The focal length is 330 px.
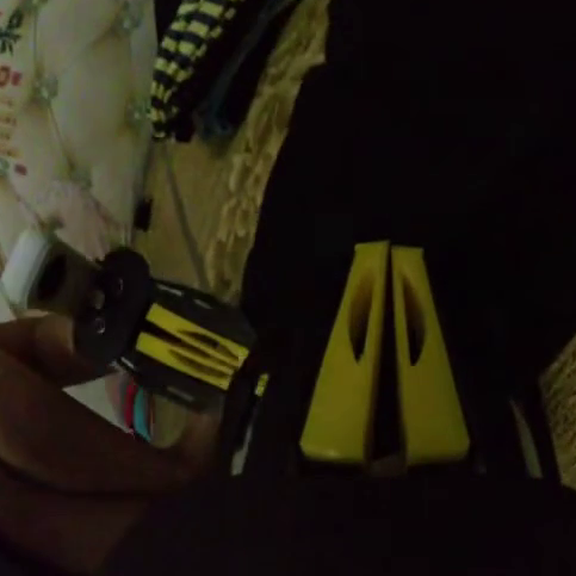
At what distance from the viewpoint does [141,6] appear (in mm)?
666

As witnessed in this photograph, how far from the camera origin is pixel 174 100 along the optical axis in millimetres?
362

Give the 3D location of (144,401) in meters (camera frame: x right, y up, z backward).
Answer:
(-0.370, -0.279, -0.808)

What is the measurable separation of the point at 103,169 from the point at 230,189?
2.379 ft

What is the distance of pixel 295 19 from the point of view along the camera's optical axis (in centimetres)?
35.8

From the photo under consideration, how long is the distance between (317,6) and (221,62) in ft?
0.442

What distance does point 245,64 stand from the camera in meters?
0.390

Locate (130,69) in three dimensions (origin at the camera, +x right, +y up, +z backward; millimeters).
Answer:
(-469, 561, -772)

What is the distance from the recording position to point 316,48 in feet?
0.978

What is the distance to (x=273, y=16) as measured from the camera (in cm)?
35.7

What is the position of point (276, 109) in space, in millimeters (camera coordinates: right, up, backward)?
(-23, 203, -358)

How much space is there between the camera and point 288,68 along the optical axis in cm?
34.8

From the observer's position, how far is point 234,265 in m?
0.407

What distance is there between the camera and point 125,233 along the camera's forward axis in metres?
1.096
